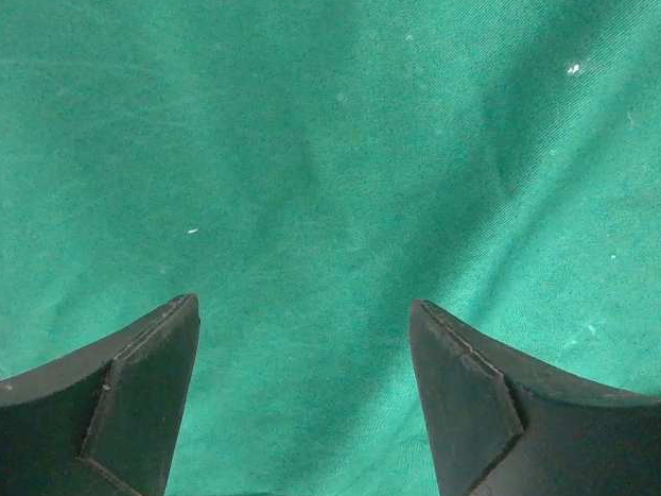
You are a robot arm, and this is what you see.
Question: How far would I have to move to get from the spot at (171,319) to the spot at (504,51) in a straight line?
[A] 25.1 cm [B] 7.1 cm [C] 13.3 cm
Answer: C

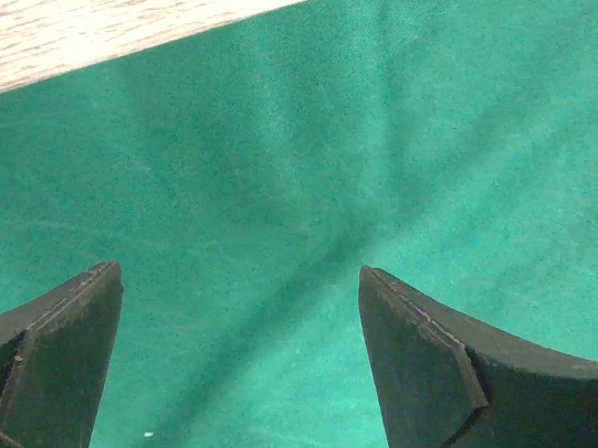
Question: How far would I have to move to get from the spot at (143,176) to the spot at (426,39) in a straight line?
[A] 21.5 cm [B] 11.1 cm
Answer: B

